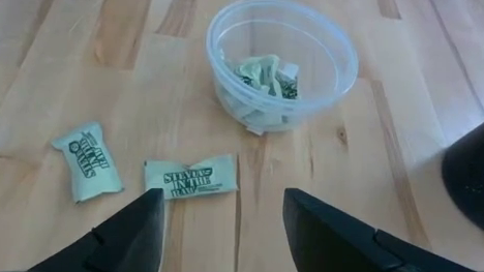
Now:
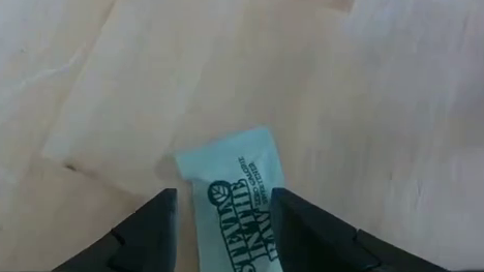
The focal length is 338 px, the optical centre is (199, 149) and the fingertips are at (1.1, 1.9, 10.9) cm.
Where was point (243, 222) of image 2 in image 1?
[86, 154]
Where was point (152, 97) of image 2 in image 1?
[39, 118]
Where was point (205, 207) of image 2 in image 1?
[69, 155]
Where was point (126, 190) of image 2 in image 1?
[29, 160]
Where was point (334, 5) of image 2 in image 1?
[126, 68]
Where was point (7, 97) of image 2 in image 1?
out of view
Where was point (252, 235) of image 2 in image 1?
[91, 158]
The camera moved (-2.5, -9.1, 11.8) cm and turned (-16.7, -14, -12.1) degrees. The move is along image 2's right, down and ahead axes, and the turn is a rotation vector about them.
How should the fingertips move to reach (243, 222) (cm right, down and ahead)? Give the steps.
Same point in image 1: (86, 154)
Lens distortion: small
Corrected for the turn = (86, 154) rotated by (16.7, 14, 12.1) degrees = (181, 40)
Shift in y = 40 − 222 = -182 px
Pixels from centre = 40 − 149 = -109 px
Depth = (focal length × move down − pixels from centre × move ahead) ÷ shift = (338 × (-9.1) − (-109) × 11.8) ÷ (-182) = (-3075.8 − (-1286.2)) ÷ (-182) = -1789.6 ÷ (-182) = 9.8 cm
Right of the camera = (x − centre x) × depth ÷ focal length = (243 − 199) × 9.8 ÷ 338 = 1.3 cm
Down from the camera = (y − centre y) × depth ÷ focal length = (222 − 149) × 9.8 ÷ 338 = 2.1 cm
Offset = (right, down, depth) − fingertips = (1.3, 2.1, 9.8) − (1.1, 1.9, 10.9) = (0.2, 0.2, -1.1) cm
Would the fingertips close on that exact spot? yes
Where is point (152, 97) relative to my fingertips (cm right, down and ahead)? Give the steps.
Same point in image 1: (39, 118)
Lens distortion: small
Corrected for the turn = (39, 118) rotated by (16.7, 14, 12.1) degrees = (143, -5)
Shift in y = -5 − 97 = -102 px
Pixels from centre = -5 − 149 = -154 px
Depth = (focal length × move down − pixels from centre × move ahead) ÷ shift = (338 × (-9.1) − (-154) × 11.8) ÷ (-102) = (-3075.8 − (-1817.2)) ÷ (-102) = -1258.6 ÷ (-102) = 12.3 cm
Right of the camera = (x − centre x) × depth ÷ focal length = (152 − 199) × 12.3 ÷ 338 = -1.7 cm
Down from the camera = (y − centre y) × depth ÷ focal length = (97 − 149) × 12.3 ÷ 338 = -1.9 cm
Offset = (right, down, depth) − fingertips = (-1.7, -1.9, 12.3) − (1.1, 1.9, 10.9) = (-2.8, -3.8, 1.4) cm
Would the fingertips close on that exact spot? no
